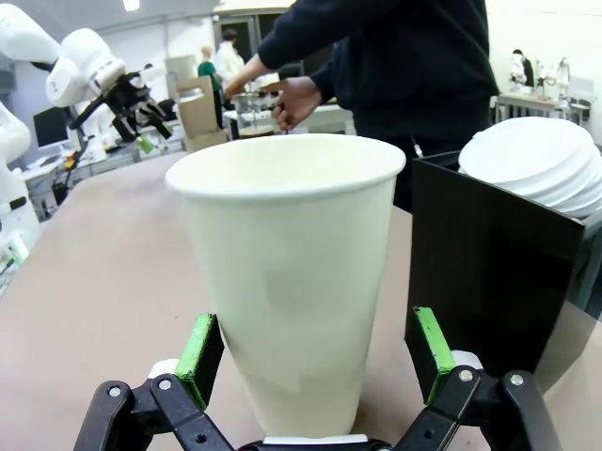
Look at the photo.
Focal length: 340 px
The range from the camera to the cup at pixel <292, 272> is 9.5 cm.
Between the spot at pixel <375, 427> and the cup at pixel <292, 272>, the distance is 15.0 cm.
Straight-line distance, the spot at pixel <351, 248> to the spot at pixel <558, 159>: 12.1 cm.
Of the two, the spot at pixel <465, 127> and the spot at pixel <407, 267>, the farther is the spot at pixel <465, 127>.
